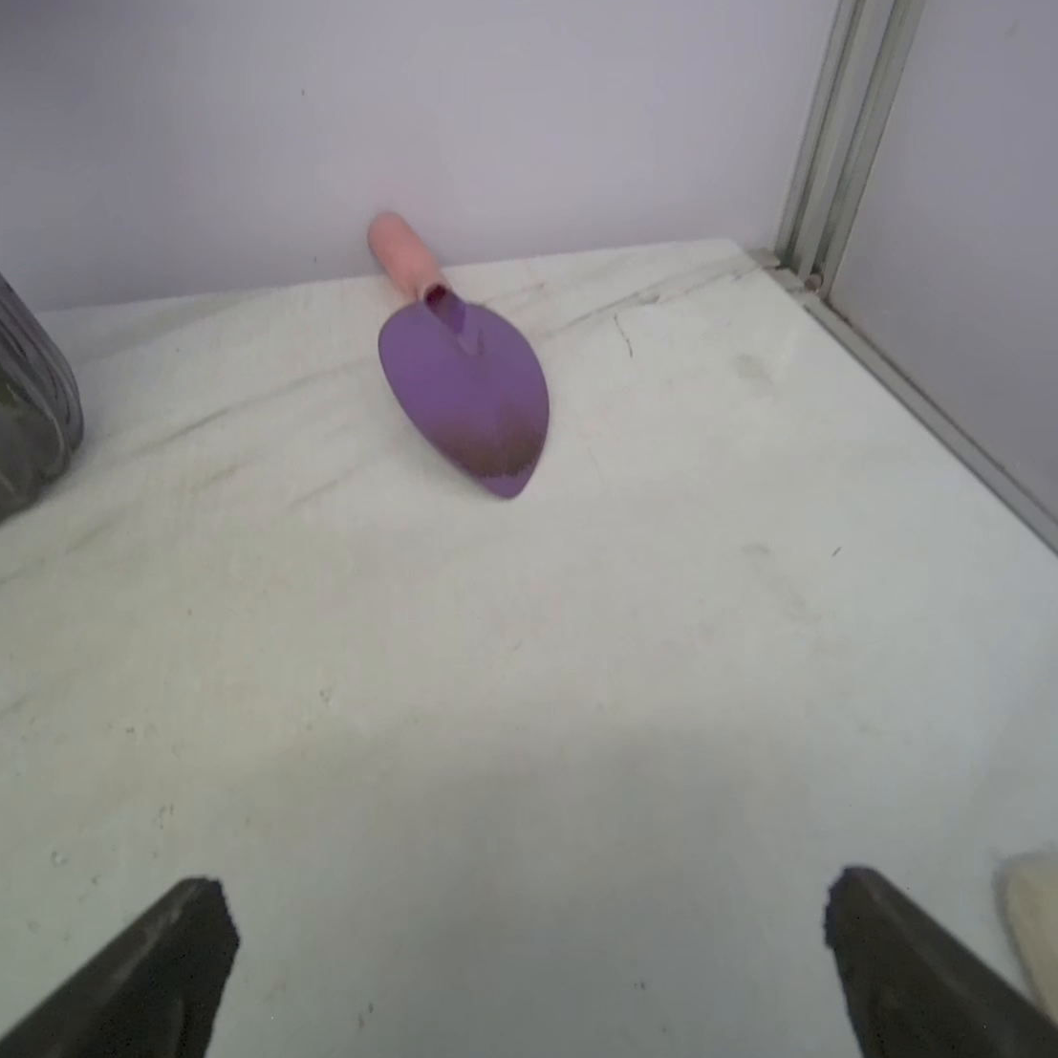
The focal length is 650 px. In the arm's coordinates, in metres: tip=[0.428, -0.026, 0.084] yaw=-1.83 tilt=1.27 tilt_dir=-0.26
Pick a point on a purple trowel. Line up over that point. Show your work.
Purple trowel: at (464, 369)
Where the gripper would land: (522, 1024)
Gap right in the image ≈ -0.025 m
Gap up in the image ≈ 0.206 m
Image right, in the arm's axes = (cos(yaw), sin(yaw)) = (cos(-1.83), sin(-1.83)) = (-0.256, -0.967)
Image up, in the arm's axes = (-sin(yaw), cos(yaw)) = (0.967, -0.256)
Move = gap right * image right + gap up * image up = -0.025 * (-0.256, -0.967) + 0.206 * (0.967, -0.256) = (0.206, -0.029) m
Target = tip + move = (0.428, -0.026) + (0.206, -0.029) = (0.634, -0.055) m
Distance to move = sqrt(0.206^2 + (-0.029)^2) = 0.208 m
Lined up before moving (within 0.02 m)? 0.208 >= 0.02, so no
